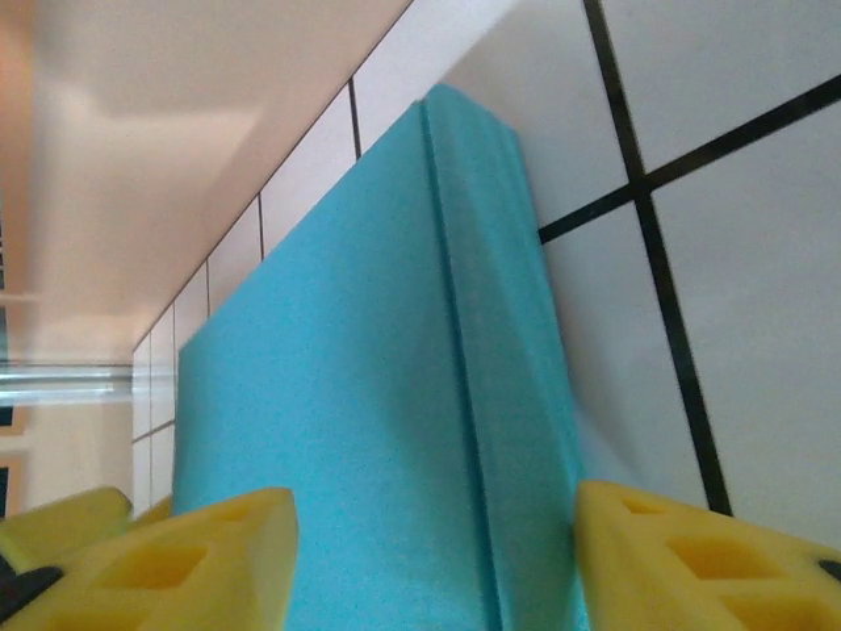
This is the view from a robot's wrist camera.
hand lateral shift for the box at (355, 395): left: 1.9 cm
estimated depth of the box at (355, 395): 13.1 cm
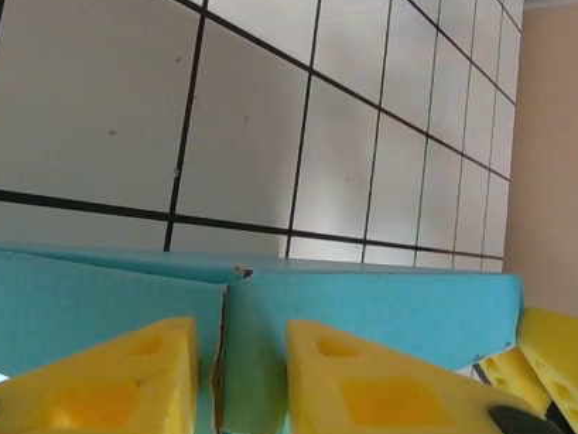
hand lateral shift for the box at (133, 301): left: 1.9 cm
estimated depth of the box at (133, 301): 10.2 cm
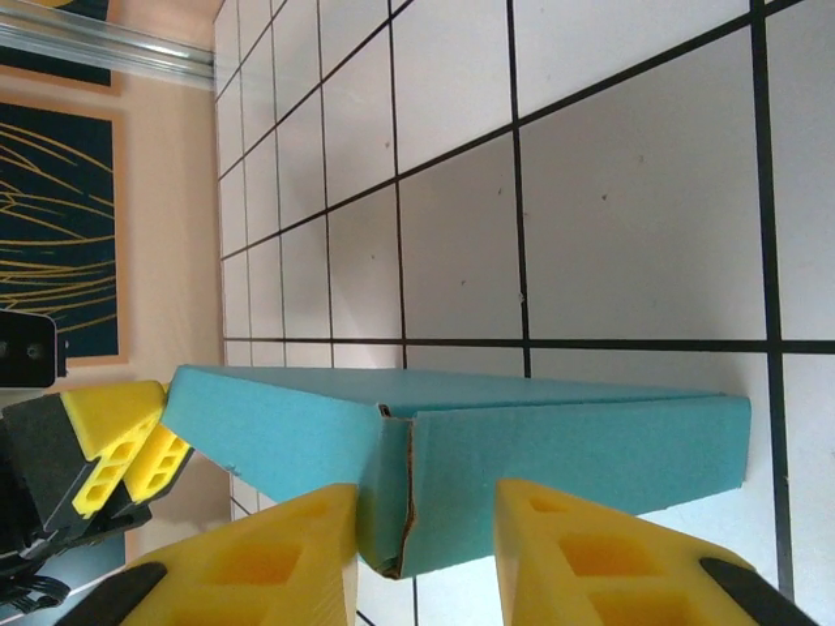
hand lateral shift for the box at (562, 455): right: 3.0 cm
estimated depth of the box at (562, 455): 11.4 cm
